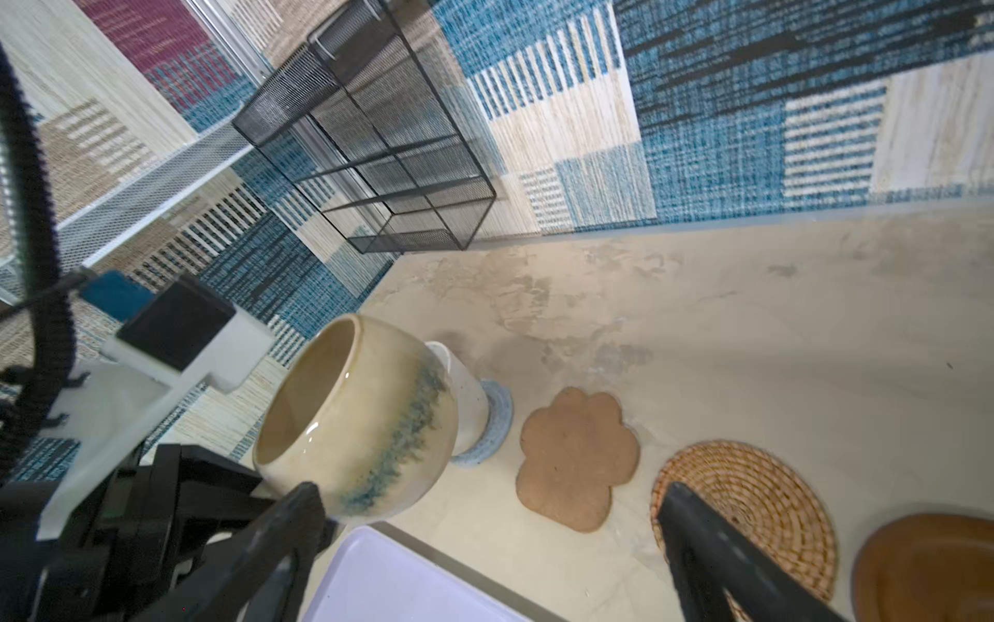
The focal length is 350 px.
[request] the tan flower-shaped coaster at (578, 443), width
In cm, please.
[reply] 11 centimeters
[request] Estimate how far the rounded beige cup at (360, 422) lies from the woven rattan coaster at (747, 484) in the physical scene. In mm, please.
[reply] 273 millimeters
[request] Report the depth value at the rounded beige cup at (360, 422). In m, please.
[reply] 0.16 meters
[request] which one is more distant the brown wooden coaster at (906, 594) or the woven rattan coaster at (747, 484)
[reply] the woven rattan coaster
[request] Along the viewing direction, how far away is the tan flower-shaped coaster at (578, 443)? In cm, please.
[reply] 33 centimeters
